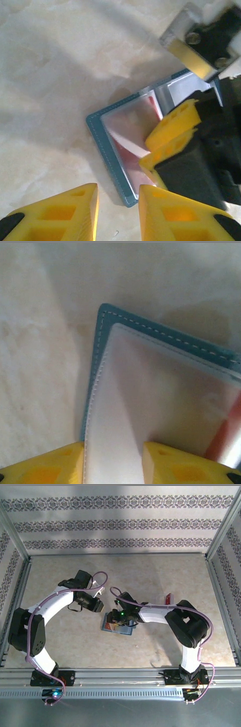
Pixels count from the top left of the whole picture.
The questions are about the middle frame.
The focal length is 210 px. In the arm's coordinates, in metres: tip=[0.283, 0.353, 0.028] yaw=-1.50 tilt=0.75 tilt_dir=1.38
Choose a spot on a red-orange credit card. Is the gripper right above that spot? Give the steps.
Red-orange credit card: at (232, 421)
Where the gripper would land: (130, 441)
Gap right in the image ~ 0.040 m
Gap up in the image ~ 0.024 m
Image right, in the arm's axes = (cos(yaw), sin(yaw)) = (cos(-1.50), sin(-1.50)) = (0.071, -0.997)
Image up, in the arm's axes = (-sin(yaw), cos(yaw)) = (0.997, 0.071)
Move = gap right * image right + gap up * image up = 0.040 * (0.071, -0.997) + 0.024 * (0.997, 0.071) = (0.027, -0.038) m
Goal = tip + move = (0.283, 0.353) + (0.027, -0.038) = (0.310, 0.315) m
Distance to move = sqrt(0.027**2 + (-0.038)**2) = 0.047 m
Lined up (within 0.02 m)? 0.047 >= 0.02, so no
